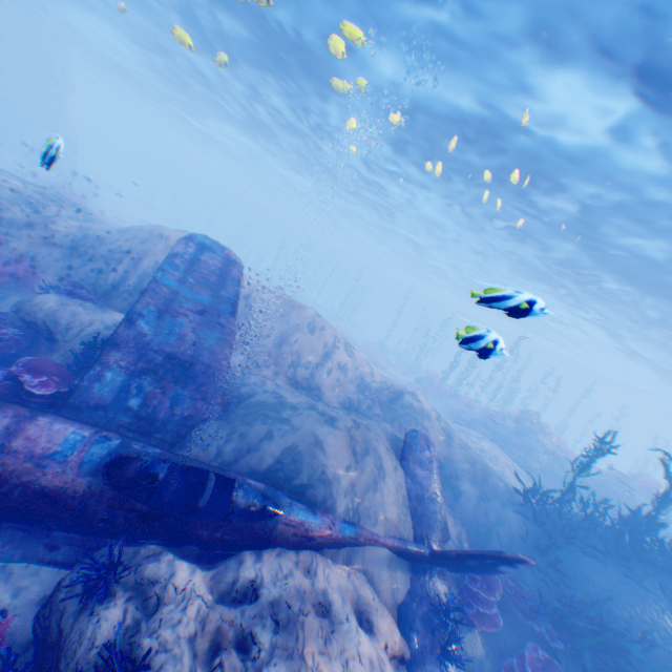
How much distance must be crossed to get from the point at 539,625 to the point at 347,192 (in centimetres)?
3320

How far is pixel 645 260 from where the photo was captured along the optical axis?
16047 millimetres

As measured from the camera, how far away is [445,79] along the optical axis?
39.1 ft

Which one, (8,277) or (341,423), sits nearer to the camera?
(341,423)

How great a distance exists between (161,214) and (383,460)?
197 feet

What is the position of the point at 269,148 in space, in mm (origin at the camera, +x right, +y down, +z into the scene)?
(-6623, -18617, 33375)

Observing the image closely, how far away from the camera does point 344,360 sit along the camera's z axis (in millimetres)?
11555

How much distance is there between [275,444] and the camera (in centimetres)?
657

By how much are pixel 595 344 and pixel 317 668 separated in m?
44.5

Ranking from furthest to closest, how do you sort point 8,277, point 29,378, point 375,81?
point 375,81 > point 8,277 > point 29,378

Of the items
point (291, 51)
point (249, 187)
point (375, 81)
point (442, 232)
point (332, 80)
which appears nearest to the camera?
point (332, 80)

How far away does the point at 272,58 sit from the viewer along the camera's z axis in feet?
55.4

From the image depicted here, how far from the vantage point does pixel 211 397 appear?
7297mm

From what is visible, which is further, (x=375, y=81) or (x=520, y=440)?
(x=520, y=440)

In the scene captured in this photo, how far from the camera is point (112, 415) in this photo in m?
6.18

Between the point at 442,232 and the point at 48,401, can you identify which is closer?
the point at 48,401

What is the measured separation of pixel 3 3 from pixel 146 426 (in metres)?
48.2

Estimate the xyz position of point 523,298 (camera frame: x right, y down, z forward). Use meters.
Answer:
(1.89, -0.38, 3.40)

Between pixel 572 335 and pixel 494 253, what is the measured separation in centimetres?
2048

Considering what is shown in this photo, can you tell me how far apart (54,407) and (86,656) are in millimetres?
4186

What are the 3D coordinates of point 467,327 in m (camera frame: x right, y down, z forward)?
(1.68, -0.11, 4.29)

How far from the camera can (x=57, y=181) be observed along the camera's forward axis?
89.2ft

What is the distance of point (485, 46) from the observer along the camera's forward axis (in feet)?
32.3
